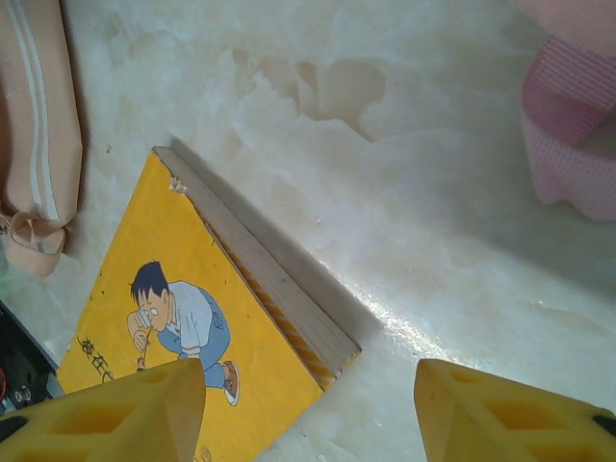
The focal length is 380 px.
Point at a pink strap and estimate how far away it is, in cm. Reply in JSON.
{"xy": [570, 84], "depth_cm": 10.4}
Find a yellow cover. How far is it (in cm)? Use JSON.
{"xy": [169, 289], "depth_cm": 19.8}
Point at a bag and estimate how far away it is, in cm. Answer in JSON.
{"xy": [39, 124], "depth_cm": 23.7}
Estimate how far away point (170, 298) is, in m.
0.198
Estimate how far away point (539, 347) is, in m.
0.127
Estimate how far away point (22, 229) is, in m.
0.249
